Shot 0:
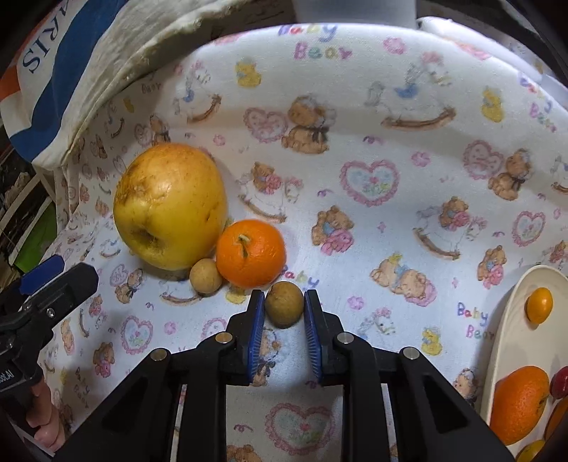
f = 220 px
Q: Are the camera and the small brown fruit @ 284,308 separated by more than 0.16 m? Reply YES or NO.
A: NO
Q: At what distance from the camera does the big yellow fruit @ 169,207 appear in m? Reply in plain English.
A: The z-distance from the camera to the big yellow fruit @ 169,207 is 0.110 m.
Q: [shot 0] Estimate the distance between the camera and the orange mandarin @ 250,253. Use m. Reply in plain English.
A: The range from the camera to the orange mandarin @ 250,253 is 0.122 m.
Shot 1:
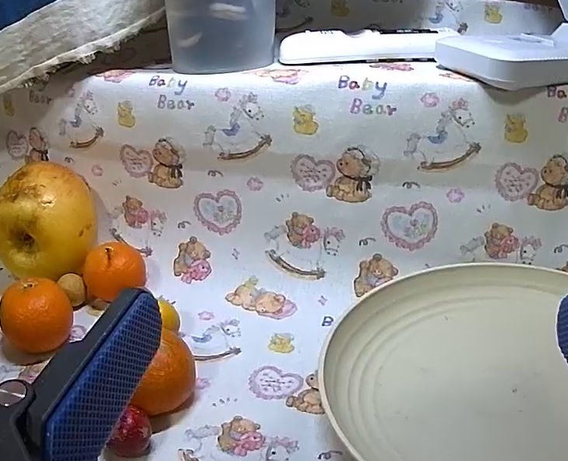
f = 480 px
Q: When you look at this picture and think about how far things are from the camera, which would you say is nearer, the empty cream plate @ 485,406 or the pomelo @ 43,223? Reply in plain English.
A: Comparing the empty cream plate @ 485,406 and the pomelo @ 43,223, the smaller distance from the camera belongs to the empty cream plate.
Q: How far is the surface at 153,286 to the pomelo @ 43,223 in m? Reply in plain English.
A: The real-world distance between the surface at 153,286 and the pomelo @ 43,223 is approximately 0.091 m.
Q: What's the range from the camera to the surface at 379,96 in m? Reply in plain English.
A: The surface at 379,96 sits 0.279 m from the camera.
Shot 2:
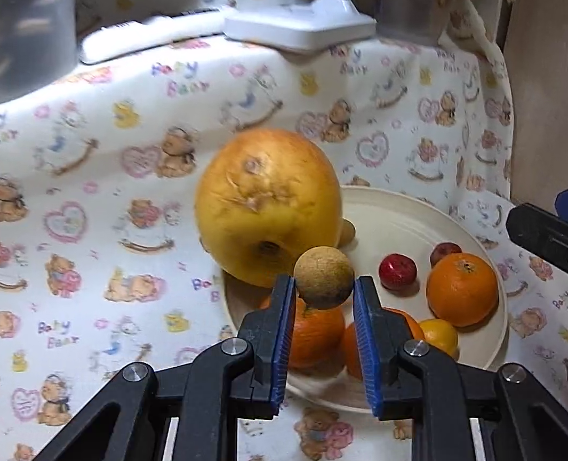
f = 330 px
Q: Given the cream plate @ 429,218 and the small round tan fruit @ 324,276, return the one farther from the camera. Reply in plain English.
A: Between the cream plate @ 429,218 and the small round tan fruit @ 324,276, the one lying at greater depth is the cream plate.
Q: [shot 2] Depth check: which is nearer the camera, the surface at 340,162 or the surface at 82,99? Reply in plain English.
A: Comparing the surface at 340,162 with the surface at 82,99, the nearer to the camera is the surface at 82,99.
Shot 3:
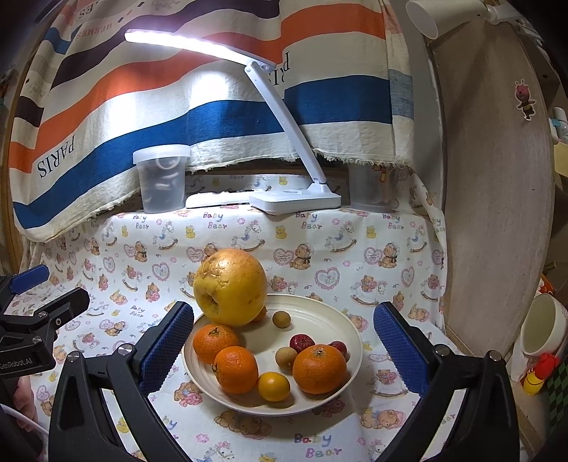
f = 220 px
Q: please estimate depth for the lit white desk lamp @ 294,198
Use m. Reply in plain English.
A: The scene depth at the lit white desk lamp @ 294,198 is 0.292 m.
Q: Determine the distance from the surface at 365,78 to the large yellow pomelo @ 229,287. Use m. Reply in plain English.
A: The distance from the surface at 365,78 to the large yellow pomelo @ 229,287 is 0.293 m.
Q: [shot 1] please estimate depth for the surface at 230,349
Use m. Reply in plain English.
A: The camera's distance to the surface at 230,349 comes out to 0.281 m.
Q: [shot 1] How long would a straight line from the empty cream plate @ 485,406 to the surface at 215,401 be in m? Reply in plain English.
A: As the crow flies, the empty cream plate @ 485,406 to the surface at 215,401 is 0.137 m.
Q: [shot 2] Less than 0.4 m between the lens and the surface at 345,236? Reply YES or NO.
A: YES
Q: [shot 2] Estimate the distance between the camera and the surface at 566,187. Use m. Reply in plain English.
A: The surface at 566,187 is at a depth of 0.267 m.
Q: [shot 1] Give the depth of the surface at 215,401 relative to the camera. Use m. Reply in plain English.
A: The depth of the surface at 215,401 is 0.242 m.
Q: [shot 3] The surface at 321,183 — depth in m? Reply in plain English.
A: From the look of it, the surface at 321,183 is 0.342 m from the camera.
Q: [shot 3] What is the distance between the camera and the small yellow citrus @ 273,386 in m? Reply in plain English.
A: Along the camera's viewing axis, the small yellow citrus @ 273,386 is 0.154 m out.
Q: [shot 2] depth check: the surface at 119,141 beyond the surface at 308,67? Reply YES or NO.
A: NO
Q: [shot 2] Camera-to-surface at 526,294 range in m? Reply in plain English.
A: The scene depth at the surface at 526,294 is 0.227 m.
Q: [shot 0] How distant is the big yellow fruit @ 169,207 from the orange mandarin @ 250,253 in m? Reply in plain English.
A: A string stretched from the orange mandarin @ 250,253 to the big yellow fruit @ 169,207 would measure 0.054 m.
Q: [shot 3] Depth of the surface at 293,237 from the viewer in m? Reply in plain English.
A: From the look of it, the surface at 293,237 is 0.303 m from the camera.
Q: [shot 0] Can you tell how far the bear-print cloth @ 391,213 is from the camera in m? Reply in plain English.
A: The bear-print cloth @ 391,213 appears at a camera distance of 0.128 m.
